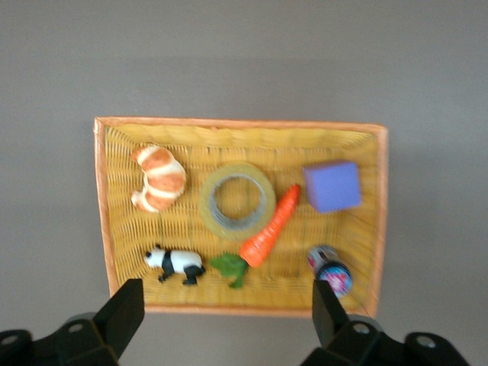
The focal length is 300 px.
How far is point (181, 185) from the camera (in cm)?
43.1
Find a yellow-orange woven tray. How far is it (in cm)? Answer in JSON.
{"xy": [278, 146], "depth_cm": 45.3}
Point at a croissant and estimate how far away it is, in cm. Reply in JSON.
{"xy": [165, 175], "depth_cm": 41.4}
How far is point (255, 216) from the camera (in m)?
0.445
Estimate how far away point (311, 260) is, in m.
0.459
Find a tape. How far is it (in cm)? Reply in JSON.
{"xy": [232, 229], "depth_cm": 43.2}
